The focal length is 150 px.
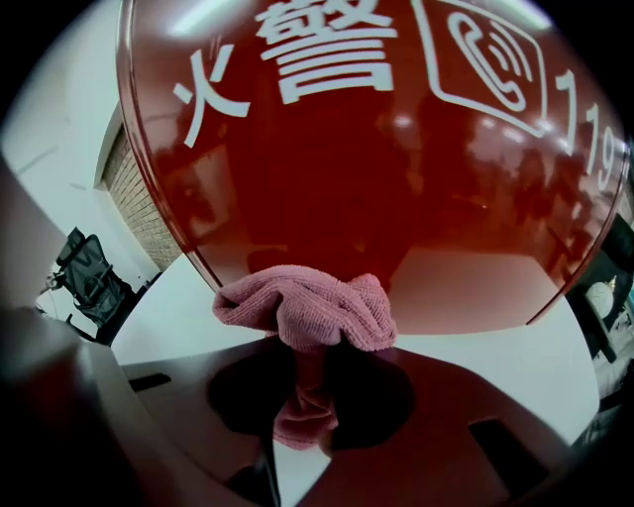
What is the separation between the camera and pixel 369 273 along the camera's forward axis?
9.3 cm

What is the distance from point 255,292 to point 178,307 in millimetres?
206

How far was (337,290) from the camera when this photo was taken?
0.080m

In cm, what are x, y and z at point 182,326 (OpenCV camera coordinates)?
(-18.3, 9.3, 15.7)

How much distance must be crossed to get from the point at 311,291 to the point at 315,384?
0.227ft

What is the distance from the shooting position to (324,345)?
0.080 metres

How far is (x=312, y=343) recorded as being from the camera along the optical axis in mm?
74

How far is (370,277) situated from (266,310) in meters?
0.068

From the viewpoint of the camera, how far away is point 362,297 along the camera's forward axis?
86mm

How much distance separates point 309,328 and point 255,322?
1.41 inches

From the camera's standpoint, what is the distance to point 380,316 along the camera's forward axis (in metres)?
0.081

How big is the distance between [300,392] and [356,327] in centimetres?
6.8

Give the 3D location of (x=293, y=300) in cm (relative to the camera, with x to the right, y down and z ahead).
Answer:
(-1.1, 2.2, 7.6)

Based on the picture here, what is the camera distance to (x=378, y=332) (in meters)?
0.076

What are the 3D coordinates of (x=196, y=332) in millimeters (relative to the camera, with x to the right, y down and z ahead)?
(-150, 93, 150)

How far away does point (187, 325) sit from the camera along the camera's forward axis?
0.516 ft

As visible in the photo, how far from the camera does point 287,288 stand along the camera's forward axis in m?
0.079
